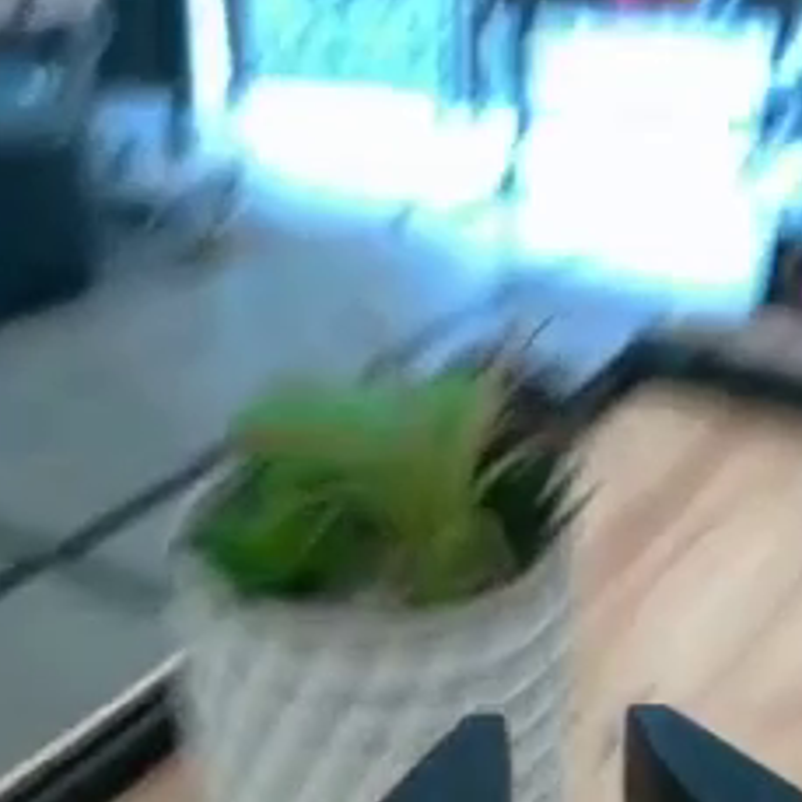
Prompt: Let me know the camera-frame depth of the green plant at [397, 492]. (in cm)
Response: about 32.1cm

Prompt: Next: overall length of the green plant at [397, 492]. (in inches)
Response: about 4.6in

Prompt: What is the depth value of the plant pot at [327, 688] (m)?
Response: about 0.329m

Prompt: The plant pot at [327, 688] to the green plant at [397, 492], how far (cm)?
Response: about 6.1cm

